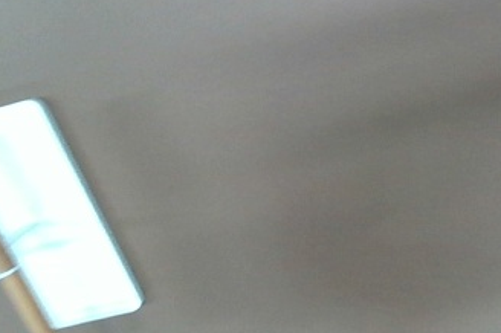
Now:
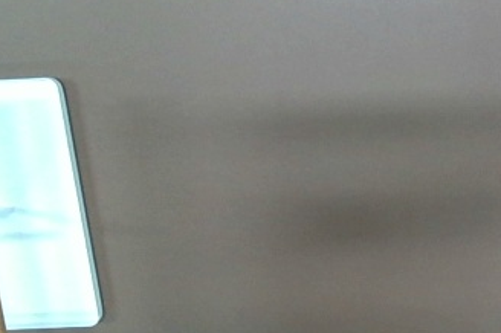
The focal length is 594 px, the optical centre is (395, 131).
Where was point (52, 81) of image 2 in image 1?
[35, 102]
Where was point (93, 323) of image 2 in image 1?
[137, 307]
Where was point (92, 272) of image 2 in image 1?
[122, 264]
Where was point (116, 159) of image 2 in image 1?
[113, 160]
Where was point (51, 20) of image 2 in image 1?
[14, 45]
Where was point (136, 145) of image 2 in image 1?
[127, 144]
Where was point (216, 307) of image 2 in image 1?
[240, 272]
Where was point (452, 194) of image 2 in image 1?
[433, 127]
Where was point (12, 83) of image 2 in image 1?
out of view
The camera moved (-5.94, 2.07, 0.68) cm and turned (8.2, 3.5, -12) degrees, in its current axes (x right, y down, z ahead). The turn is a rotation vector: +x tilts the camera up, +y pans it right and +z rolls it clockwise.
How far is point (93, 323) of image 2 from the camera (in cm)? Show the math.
Match in image 1: (137, 307)
Lens distortion: small
With the camera's turn undone = (137, 307) rotated by (-8.2, -3.5, 12) degrees = (36, 343)
Shift in x = 36 - 93 = -57 px
Pixels from centre = 36 - 395 = -359 px
Depth = (focal length * move right - pixels from centre * move ahead) / shift = (594 * (-5.94) - (-359) * 0.68) / (-57) = (-3528.36 - (-244.12)) / (-57) = -3284.24 / (-57) = 57.6 cm
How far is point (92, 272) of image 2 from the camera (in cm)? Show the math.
Match in image 1: (122, 264)
Lens distortion: small
With the camera's turn undone = (122, 264) rotated by (-8.2, -3.5, 12) degrees = (33, 293)
Shift in x = 33 - 92 = -59 px
Pixels from centre = 33 - 395 = -362 px
Depth = (focal length * move right - pixels from centre * move ahead) / shift = (594 * (-5.94) - (-362) * 0.68) / (-59) = (-3528.36 - (-246.16)) / (-59) = -3282.2 / (-59) = 55.6 cm
